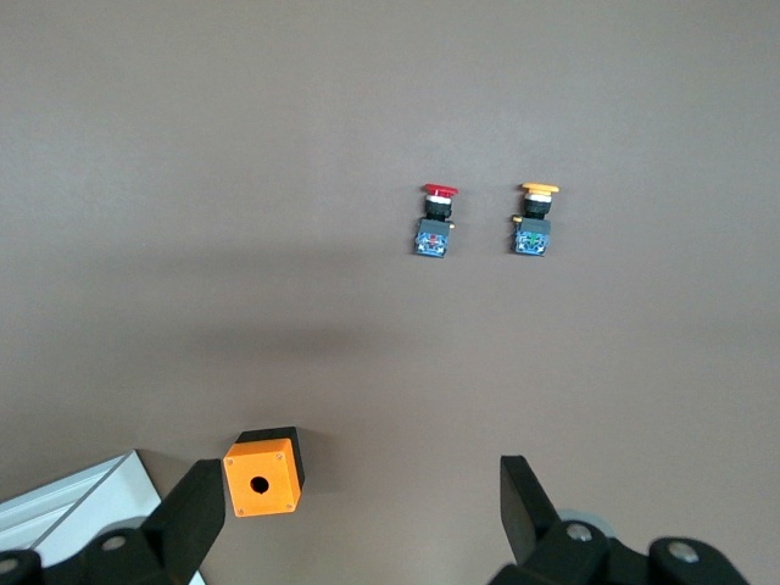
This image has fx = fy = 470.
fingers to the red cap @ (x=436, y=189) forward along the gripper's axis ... 36.4 cm.
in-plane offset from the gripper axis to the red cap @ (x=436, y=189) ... Right: 6.2 cm and up: 13.2 cm.
